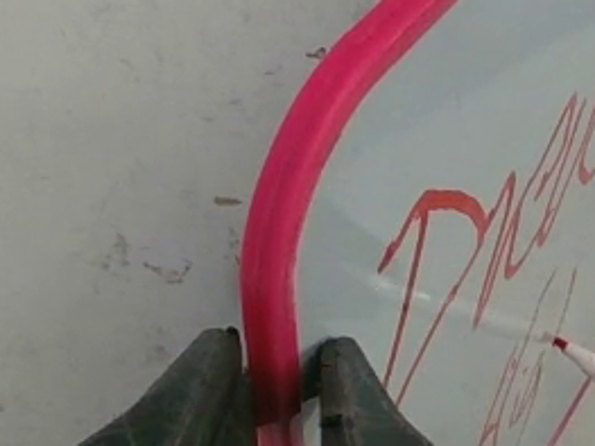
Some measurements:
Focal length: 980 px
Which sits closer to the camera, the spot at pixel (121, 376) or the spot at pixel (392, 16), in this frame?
spot at pixel (392, 16)
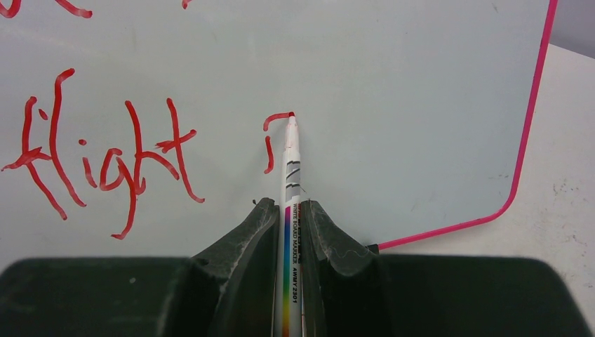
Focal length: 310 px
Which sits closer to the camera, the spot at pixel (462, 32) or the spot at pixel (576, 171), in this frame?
spot at pixel (462, 32)
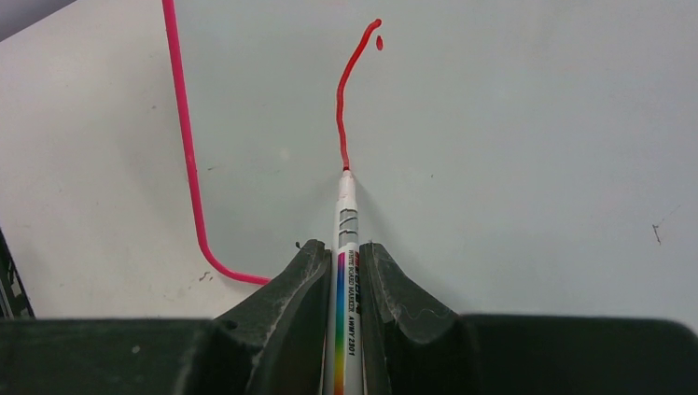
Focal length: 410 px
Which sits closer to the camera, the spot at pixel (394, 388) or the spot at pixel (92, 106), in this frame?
spot at pixel (394, 388)
